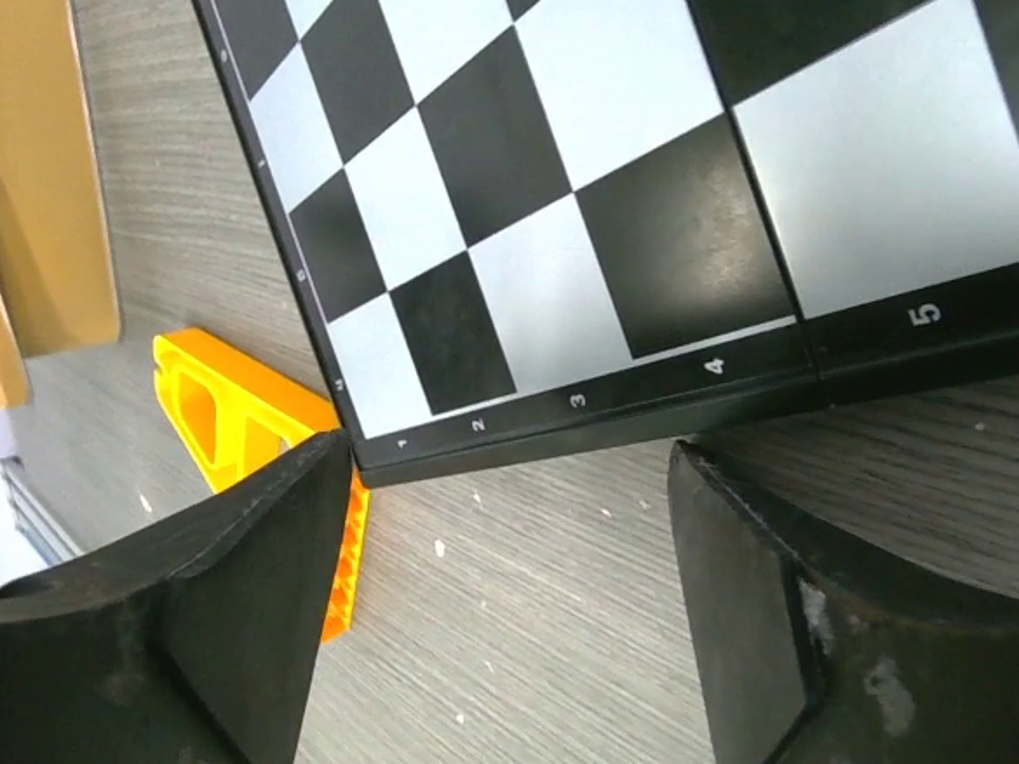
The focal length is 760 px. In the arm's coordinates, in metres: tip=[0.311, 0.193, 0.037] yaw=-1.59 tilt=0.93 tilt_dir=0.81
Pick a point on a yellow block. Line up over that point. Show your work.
Yellow block: at (246, 415)
Going straight down, the gripper lands at: (542, 438)
Error right in the image ≈ -0.140 m
Error up in the image ≈ -0.034 m, after correcting for the viewing angle (in raw pixels, the point is above the landing spot)
Image right, in the arm's axes = (cos(yaw), sin(yaw)) = (cos(-1.59), sin(-1.59)) = (-0.019, -1.000)
Image up, in the arm's axes = (-sin(yaw), cos(yaw)) = (1.000, -0.019)
Move = error right × image right + error up × image up = -0.140 × (-0.019, -1.000) + (-0.034) × (1.000, -0.019) = (-0.031, 0.141) m
Goal = tip + move = (0.311, 0.193) + (-0.031, 0.141) = (0.280, 0.334) m
Distance to move = √((-0.031)² + 0.141²) = 0.144 m
Lined up already (within 0.02 m)? 0.144 ≥ 0.02, so no
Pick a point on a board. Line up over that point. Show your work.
Board: at (687, 188)
Going straight down, the gripper lands at: (542, 438)
Error right in the image ≈ 0.032 m
Error up in the image ≈ 0.053 m
Image right, in the arm's axes = (cos(yaw), sin(yaw)) = (cos(-1.59), sin(-1.59)) = (-0.019, -1.000)
Image up, in the arm's axes = (-sin(yaw), cos(yaw)) = (1.000, -0.019)
Move = error right × image right + error up × image up = 0.032 × (-0.019, -1.000) + 0.053 × (1.000, -0.019) = (0.052, -0.033) m
Goal = tip + move = (0.311, 0.193) + (0.052, -0.033) = (0.363, 0.160) m
Distance to move = √(0.052² + (-0.033)²) = 0.062 m
Lined up already (within 0.02 m)? 0.062 ≥ 0.02, so no
